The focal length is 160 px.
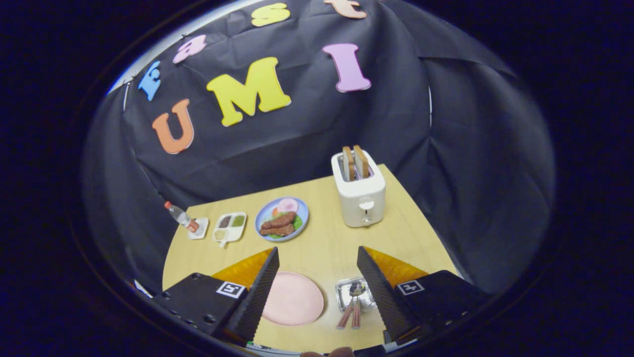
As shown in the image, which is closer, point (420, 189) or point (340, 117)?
point (340, 117)

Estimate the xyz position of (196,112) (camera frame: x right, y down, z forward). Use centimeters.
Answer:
(-60.6, -37.9, 51.3)

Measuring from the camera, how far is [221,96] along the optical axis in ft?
1.66

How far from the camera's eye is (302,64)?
1.608 feet

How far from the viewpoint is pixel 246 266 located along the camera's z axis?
96mm

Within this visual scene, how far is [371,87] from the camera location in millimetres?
575

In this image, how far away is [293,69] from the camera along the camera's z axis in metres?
0.50

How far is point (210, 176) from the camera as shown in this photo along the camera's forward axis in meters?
0.71

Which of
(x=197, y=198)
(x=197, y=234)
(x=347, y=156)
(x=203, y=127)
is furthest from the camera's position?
(x=197, y=198)

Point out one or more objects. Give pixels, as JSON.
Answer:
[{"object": "wire cutlery holder", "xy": [346, 294]}]

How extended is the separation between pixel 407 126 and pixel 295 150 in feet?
1.92

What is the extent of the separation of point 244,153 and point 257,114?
217mm

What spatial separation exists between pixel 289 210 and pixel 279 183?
0.925ft

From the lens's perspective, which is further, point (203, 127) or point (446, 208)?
point (446, 208)

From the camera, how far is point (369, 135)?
0.72m

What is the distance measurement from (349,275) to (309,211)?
0.29 m

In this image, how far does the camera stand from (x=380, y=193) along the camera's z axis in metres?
0.36

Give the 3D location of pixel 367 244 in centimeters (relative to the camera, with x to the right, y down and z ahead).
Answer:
(12.9, 20.6, 40.5)
